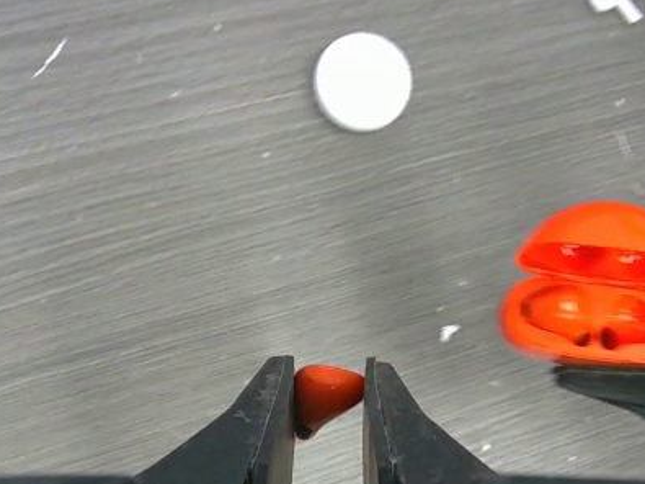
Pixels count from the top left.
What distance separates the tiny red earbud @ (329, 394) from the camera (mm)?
133
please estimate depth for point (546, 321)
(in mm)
166
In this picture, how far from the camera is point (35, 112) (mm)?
314
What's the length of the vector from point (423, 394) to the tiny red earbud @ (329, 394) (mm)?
202
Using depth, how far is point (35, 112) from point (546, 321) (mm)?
260
